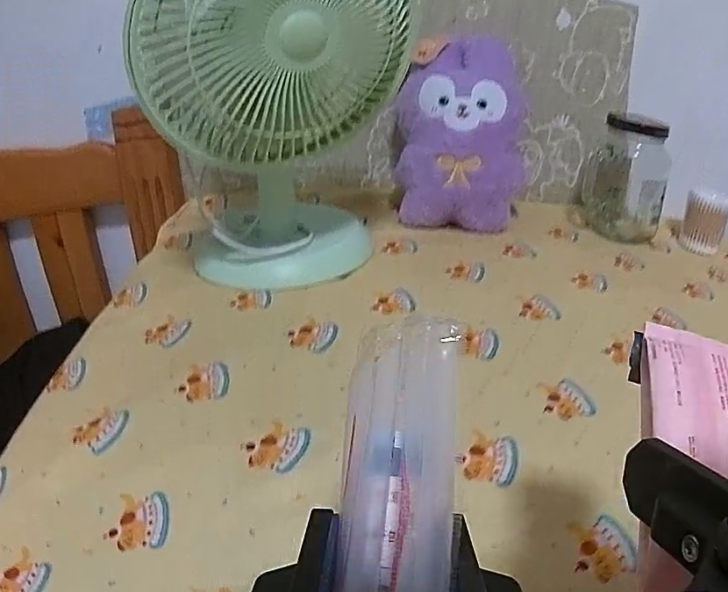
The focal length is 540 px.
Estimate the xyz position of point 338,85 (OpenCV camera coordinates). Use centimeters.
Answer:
(-1.9, -15.2, 36.9)

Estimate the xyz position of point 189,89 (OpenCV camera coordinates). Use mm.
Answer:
(-114, -139, 325)

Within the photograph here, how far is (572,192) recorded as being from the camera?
25.57 inches

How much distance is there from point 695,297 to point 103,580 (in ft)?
1.705

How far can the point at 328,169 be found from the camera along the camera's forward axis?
2.144 ft

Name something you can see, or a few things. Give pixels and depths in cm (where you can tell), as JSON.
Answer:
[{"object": "clear packet", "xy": [399, 521]}, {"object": "green fan", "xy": [271, 46], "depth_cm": 32.1}]

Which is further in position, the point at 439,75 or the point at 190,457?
the point at 439,75

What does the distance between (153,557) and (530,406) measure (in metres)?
0.232

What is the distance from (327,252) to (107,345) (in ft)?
0.665

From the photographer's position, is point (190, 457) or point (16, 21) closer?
point (190, 457)

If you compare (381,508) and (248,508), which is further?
(248,508)

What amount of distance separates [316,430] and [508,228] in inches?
14.17

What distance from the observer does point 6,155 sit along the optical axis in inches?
23.75

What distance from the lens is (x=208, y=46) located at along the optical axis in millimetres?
314

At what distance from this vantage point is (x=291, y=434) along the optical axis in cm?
29.9

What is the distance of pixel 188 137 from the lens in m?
0.346

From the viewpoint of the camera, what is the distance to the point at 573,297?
1.439 ft

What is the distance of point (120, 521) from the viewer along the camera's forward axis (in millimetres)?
240
